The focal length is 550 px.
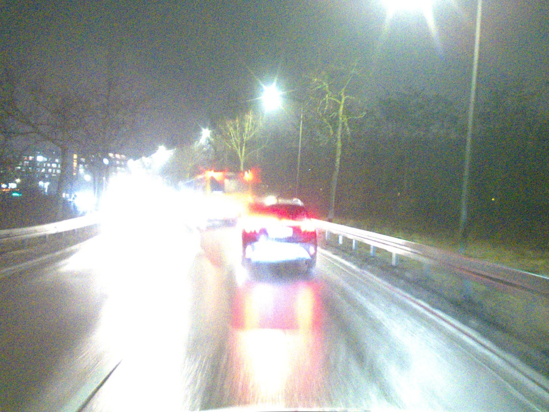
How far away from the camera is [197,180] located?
1474 inches

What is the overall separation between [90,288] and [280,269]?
3.63 m

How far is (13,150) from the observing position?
32918mm

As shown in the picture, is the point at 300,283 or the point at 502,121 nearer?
the point at 300,283

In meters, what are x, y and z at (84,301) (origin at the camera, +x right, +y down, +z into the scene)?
(-3.01, 1.45, 8.95)

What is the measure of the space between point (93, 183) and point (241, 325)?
27149 millimetres

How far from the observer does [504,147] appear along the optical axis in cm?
3459

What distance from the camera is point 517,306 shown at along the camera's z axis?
794cm

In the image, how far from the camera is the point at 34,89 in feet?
64.2

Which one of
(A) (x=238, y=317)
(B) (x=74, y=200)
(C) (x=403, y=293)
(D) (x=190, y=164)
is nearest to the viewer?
(A) (x=238, y=317)

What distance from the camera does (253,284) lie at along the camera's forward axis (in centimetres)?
1132

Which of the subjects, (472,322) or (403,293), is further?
(403,293)

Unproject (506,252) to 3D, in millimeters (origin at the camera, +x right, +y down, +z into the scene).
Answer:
(8476, 1623, 19932)

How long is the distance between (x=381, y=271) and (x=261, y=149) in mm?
35634

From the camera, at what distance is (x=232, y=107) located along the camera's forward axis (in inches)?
1835

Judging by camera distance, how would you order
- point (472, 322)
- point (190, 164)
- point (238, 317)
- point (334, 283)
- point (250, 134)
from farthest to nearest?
point (190, 164)
point (250, 134)
point (334, 283)
point (238, 317)
point (472, 322)

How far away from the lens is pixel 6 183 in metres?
37.0

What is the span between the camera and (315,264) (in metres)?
11.5

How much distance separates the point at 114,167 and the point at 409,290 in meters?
37.8

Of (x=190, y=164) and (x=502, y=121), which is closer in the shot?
(x=502, y=121)

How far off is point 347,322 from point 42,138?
1885cm

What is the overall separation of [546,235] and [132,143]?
32288 millimetres

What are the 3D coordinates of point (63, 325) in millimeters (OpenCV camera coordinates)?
(-2676, 1453, 7193)
